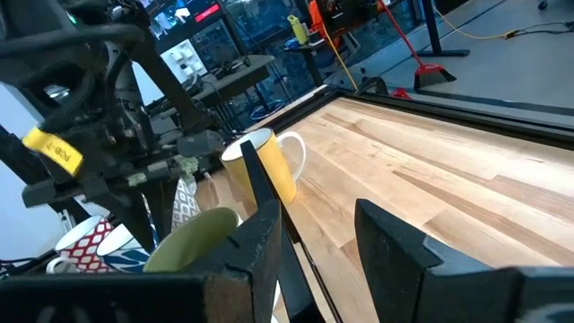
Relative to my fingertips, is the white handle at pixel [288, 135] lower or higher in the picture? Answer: higher
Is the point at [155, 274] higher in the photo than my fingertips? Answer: nope
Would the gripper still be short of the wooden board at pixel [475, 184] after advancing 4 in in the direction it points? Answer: yep
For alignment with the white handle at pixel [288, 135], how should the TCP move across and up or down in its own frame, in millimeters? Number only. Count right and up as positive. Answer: [-19, -68]
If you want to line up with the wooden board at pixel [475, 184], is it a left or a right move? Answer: right
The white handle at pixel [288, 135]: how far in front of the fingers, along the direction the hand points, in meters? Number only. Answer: 0.356
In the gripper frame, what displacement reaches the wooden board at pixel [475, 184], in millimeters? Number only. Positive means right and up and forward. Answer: [209, -91, 220]
